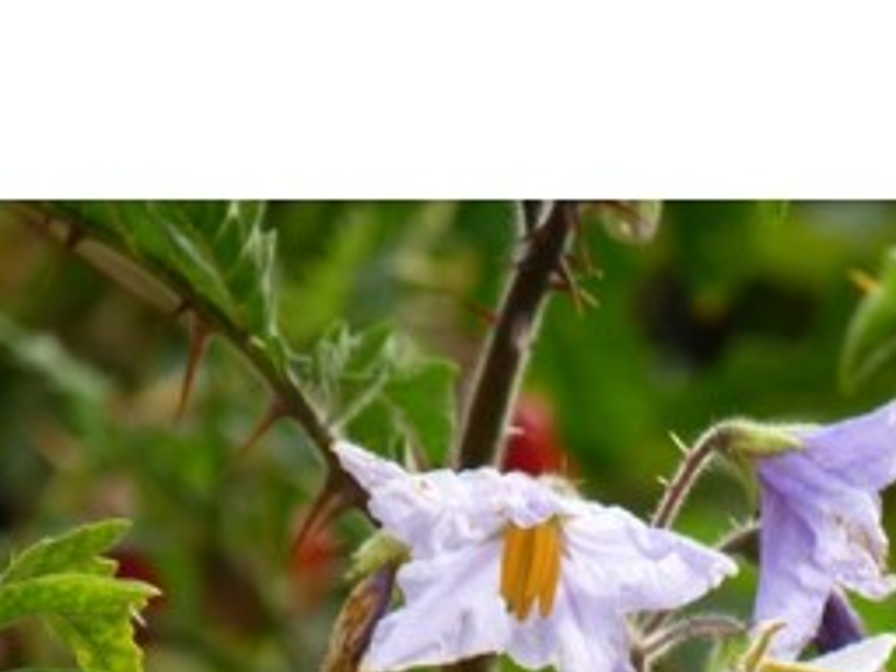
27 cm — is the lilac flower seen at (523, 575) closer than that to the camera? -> No.
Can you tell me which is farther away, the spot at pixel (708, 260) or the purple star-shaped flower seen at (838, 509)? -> spot at pixel (708, 260)
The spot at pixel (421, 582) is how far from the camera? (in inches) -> 19.3
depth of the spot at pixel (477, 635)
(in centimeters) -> 49.6
